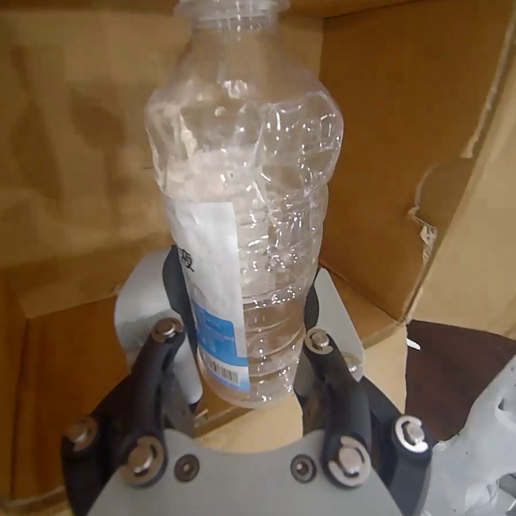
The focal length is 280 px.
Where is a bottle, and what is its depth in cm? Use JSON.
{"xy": [246, 199], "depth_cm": 7.8}
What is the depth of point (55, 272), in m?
0.224
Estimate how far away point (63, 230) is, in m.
0.212
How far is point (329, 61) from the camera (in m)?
0.227
